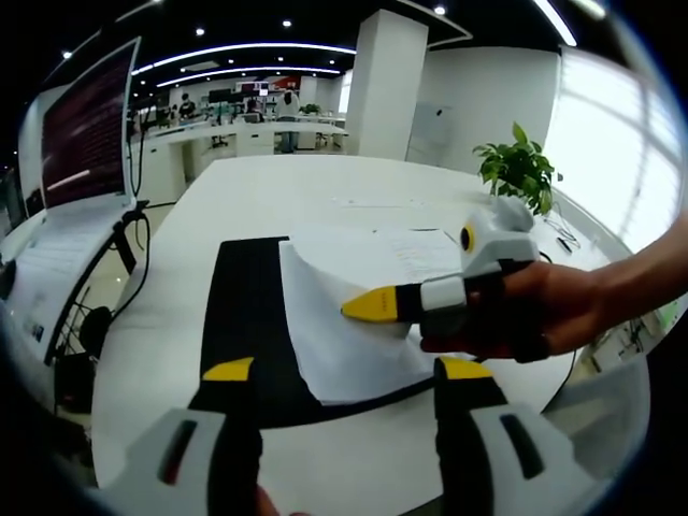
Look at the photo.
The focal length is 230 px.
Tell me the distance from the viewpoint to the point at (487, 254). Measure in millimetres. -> 166 millimetres from the camera.
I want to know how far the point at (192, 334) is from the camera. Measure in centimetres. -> Approximately 22.3 centimetres.
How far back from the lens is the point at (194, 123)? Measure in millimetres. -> Maybe 3717 millimetres.
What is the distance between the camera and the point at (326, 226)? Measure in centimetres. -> 46.1 centimetres or so.
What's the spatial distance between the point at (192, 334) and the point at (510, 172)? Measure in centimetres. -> Somewhere around 102.2 centimetres.
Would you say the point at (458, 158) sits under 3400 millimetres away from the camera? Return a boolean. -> True
